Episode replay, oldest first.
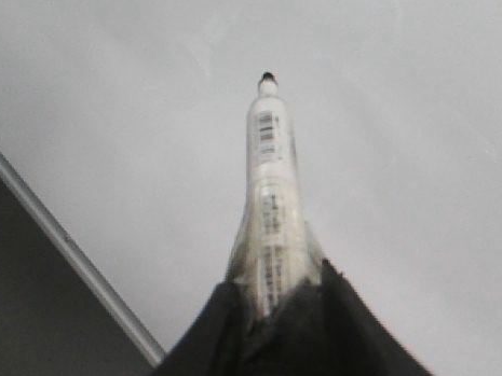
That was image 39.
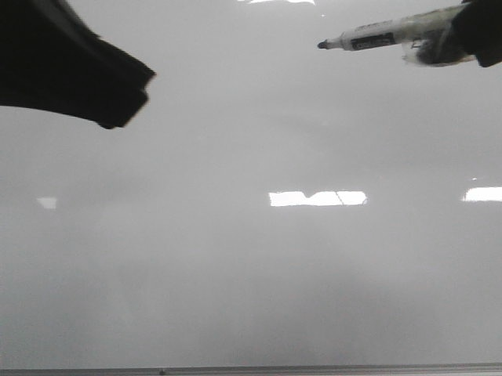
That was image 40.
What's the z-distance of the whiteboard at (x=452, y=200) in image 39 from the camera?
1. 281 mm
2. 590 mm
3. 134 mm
1
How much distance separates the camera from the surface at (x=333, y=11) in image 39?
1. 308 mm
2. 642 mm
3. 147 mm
1
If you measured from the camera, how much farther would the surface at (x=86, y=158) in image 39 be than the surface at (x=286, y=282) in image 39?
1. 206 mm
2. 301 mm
2
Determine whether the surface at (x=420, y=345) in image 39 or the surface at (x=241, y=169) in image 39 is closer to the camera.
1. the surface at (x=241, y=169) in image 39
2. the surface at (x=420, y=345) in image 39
2
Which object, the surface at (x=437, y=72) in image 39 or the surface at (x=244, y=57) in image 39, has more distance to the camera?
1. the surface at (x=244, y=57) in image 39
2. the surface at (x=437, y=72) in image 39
1
